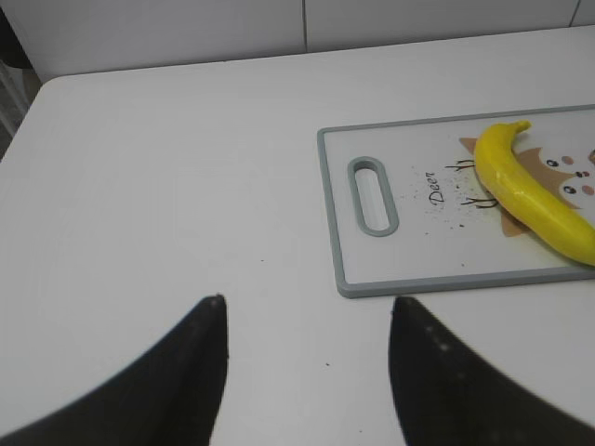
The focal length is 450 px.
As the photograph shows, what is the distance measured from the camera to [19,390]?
35.9 centimetres

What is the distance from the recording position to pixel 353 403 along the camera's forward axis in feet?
1.106

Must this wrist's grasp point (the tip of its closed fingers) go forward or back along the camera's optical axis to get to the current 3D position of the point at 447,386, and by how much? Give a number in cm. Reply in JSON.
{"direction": "back", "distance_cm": 4.1}

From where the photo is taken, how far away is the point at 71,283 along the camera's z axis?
1.393 feet

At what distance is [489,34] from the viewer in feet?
2.256

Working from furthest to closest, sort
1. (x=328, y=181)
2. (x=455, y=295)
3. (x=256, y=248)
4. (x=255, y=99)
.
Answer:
(x=255, y=99), (x=328, y=181), (x=256, y=248), (x=455, y=295)

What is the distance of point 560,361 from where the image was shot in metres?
0.351

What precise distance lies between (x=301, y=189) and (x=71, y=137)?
307 mm

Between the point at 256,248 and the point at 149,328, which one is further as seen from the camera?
the point at 256,248

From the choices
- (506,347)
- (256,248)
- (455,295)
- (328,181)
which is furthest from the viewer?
(328,181)

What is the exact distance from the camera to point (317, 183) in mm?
493

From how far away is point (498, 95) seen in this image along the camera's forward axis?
57.9cm

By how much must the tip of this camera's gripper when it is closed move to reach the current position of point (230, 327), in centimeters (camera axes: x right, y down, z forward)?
(-6.1, 6.7, 26.4)

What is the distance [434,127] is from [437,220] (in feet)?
0.472

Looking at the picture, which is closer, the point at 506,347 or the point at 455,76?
the point at 506,347

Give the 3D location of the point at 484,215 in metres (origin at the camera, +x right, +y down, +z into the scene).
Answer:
(0.178, 0.006, 0.443)

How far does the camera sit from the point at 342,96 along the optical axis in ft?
1.966

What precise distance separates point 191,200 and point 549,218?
0.344m

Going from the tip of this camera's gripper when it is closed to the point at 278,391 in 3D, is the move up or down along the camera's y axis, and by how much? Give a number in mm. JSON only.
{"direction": "down", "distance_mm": 105}

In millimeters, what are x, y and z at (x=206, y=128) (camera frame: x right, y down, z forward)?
(-117, -101, 571)

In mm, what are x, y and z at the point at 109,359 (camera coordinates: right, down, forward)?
(-155, 121, 372)

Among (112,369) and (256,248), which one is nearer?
(112,369)

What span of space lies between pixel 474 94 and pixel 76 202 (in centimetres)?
49.1

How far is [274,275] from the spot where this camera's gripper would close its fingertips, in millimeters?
299

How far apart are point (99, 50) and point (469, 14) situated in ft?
1.753

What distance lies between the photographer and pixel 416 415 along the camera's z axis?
97 mm

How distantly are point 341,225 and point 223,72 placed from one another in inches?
13.26
